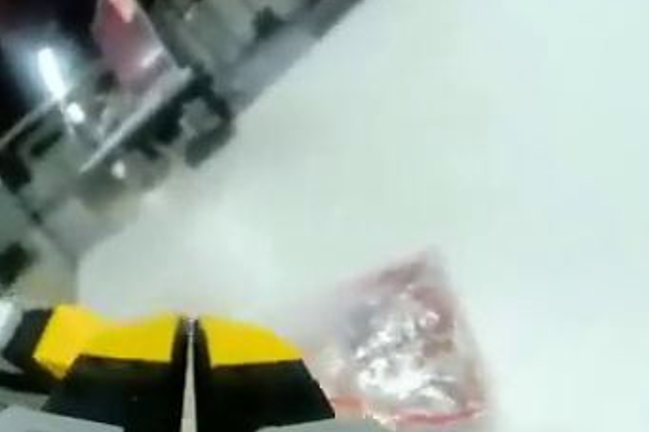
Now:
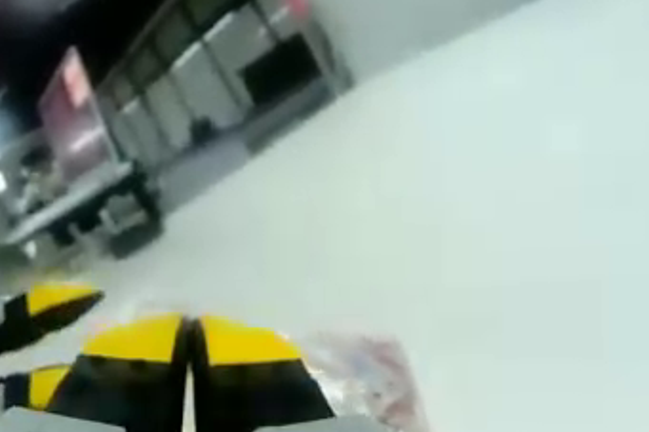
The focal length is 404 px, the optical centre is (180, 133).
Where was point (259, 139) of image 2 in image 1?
[322, 23]
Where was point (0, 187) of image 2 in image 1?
[79, 117]
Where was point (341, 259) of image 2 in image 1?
[411, 146]
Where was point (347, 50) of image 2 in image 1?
out of view
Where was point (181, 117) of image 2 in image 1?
[243, 12]
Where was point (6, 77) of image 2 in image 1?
[53, 11]
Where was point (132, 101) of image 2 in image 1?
[191, 6]
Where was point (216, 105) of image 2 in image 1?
out of view
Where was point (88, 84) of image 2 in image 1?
out of view
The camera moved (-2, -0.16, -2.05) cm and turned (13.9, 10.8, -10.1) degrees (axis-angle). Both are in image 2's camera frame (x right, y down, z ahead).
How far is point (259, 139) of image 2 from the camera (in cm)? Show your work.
Match in image 1: (322, 23)
Lens distortion: too large to triangulate
Depth ~ 248.2 cm
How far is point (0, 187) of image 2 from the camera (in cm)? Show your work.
Match in image 1: (79, 117)
Lens distortion: too large to triangulate
Depth ~ 506.1 cm
